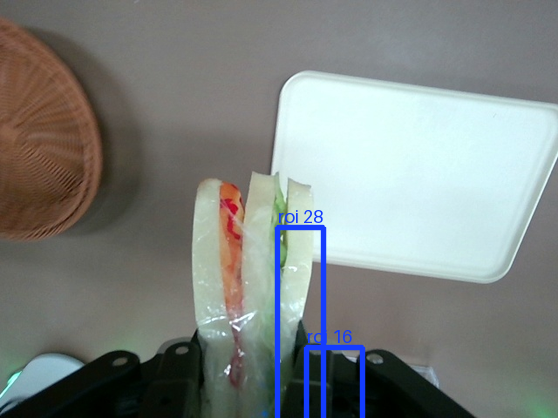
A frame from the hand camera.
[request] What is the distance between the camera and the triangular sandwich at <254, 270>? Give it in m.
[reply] 0.125 meters.
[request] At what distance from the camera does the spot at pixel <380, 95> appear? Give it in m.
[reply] 0.441 meters.
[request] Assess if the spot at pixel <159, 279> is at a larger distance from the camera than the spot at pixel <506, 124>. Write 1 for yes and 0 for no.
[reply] 1
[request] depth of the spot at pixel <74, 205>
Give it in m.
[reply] 0.456 meters.
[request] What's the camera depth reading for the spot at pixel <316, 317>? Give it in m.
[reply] 0.572 meters.
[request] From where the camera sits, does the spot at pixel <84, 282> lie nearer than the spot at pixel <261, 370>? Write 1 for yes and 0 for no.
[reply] 0
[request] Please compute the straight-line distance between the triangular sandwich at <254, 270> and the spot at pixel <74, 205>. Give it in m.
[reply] 0.429 meters.
